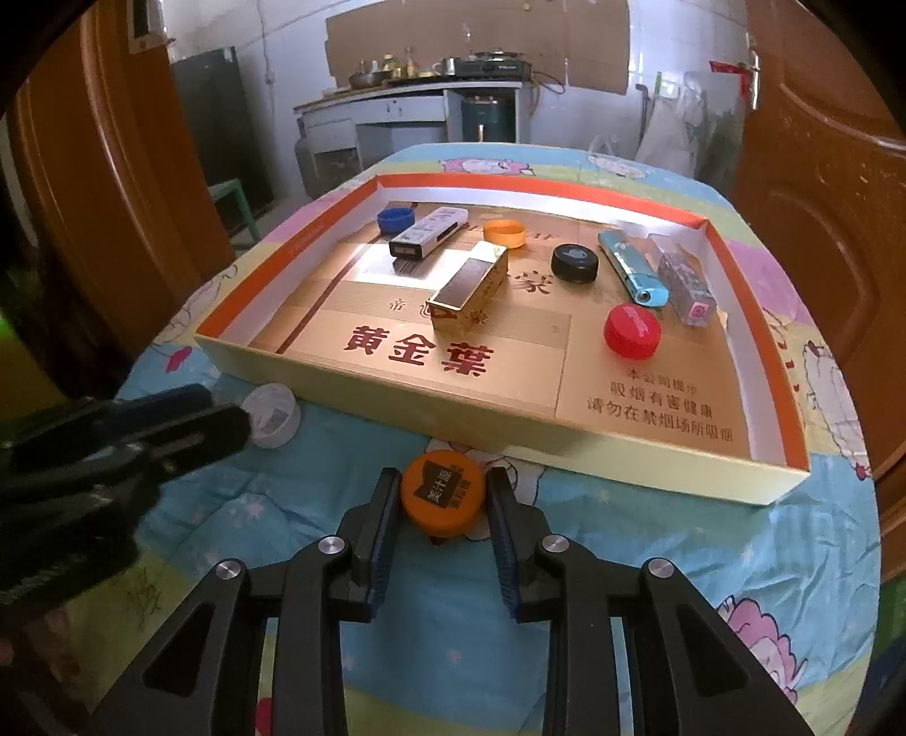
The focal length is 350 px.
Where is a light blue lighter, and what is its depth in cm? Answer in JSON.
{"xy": [632, 269], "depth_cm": 18.3}
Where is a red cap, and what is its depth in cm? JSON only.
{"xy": [632, 332], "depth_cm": 15.1}
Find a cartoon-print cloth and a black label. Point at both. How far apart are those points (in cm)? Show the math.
Cartoon-print cloth: at (397, 651), depth ~ 9.0 cm
Black label: at (443, 494), depth ~ 11.3 cm
Difference across the image ~ 5.4 cm
Depth difference = 11.3 - 9.0 = 2.3 cm
Distance = sqrt(difference across the image**2 + depth difference**2) = sqrt(5.4**2 + 2.3**2) = 5.9 cm
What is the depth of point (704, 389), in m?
0.141
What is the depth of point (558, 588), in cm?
6.8
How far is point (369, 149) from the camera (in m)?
1.543
